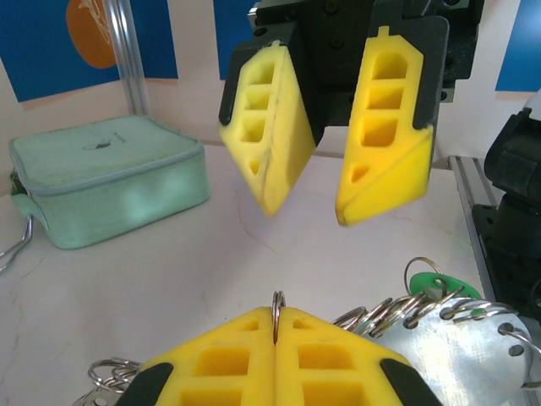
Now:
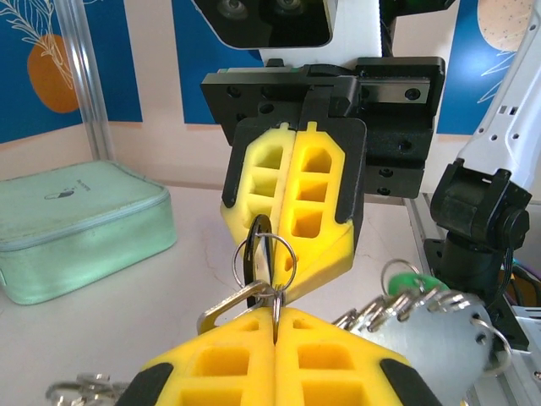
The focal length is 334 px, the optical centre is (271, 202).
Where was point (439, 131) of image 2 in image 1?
[498, 88]
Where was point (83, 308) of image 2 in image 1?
[118, 255]
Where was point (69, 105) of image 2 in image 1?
[107, 60]
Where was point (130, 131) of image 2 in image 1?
[166, 88]
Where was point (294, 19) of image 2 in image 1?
moved
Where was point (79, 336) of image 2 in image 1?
[115, 280]
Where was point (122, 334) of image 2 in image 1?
[155, 281]
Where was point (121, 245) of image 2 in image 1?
[155, 197]
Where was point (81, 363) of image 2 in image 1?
[116, 305]
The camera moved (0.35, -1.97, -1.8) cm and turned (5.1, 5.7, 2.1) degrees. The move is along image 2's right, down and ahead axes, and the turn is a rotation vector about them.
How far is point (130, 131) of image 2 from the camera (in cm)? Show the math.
In image 1: (166, 88)
Lens distortion: small
With the camera's turn undone = (166, 88) rotated by (-5.1, -5.7, -2.1) degrees = (128, 121)
Parallax in y = 121 − 131 = -10 px
Pixels from centre = 121 − 202 = -81 px
Depth = (focal length × move down − pixels from centre × move ahead) ÷ parallax = (334 × (-1.97) − (-81) × (-1.8)) ÷ (-10) = (-657.98 − 145.8) ÷ (-10) = -803.78 ÷ (-10) = 80.4 cm
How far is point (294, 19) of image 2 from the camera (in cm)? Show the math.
In image 1: it moved, so can't triangulate
Depth by eye ≈ 11.1 cm
